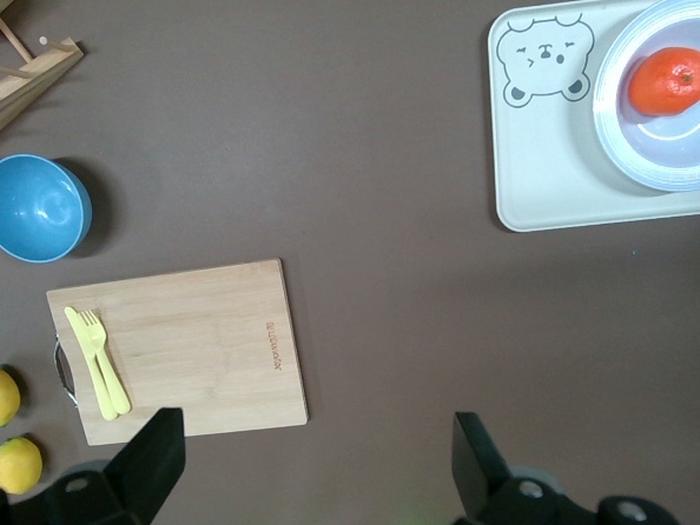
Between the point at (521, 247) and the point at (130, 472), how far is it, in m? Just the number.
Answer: 0.562
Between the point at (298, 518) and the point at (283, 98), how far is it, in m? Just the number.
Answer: 0.604
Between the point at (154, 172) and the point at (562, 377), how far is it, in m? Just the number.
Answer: 0.615
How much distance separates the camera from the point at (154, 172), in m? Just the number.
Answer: 0.598
